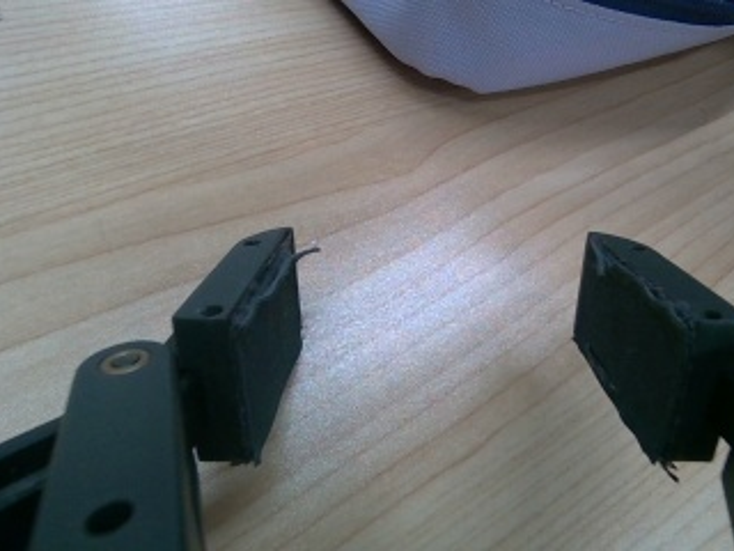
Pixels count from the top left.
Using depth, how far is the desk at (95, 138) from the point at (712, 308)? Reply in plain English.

Roughly 13.3 cm.

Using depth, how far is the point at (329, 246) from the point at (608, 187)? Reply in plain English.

Roughly 8.7 cm.

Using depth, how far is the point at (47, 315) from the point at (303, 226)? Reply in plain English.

Roughly 5.5 cm.

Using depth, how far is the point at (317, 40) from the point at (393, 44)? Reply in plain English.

Roughly 2.5 cm.

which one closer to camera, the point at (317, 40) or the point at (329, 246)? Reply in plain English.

The point at (329, 246) is nearer the lens.

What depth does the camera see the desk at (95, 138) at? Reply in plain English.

It's 12.4 cm away.

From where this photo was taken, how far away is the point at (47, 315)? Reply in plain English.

Its depth is about 10.2 cm.

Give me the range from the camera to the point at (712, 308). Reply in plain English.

About 6.8 cm from the camera.

